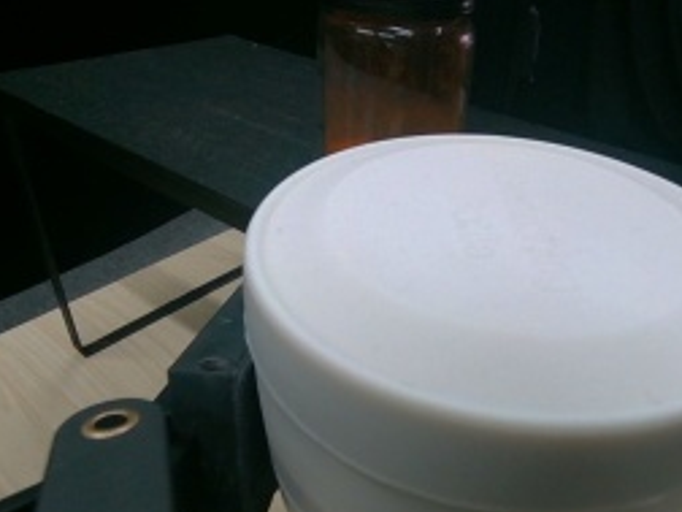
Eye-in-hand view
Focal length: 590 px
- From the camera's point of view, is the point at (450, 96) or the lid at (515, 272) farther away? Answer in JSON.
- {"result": "point at (450, 96)"}
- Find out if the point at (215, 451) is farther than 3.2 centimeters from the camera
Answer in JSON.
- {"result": true}
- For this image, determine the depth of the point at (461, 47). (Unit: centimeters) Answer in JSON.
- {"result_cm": 20.5}
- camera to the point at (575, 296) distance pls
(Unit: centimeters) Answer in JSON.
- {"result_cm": 6.0}
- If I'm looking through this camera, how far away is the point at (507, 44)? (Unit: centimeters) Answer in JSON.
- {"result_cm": 156.3}
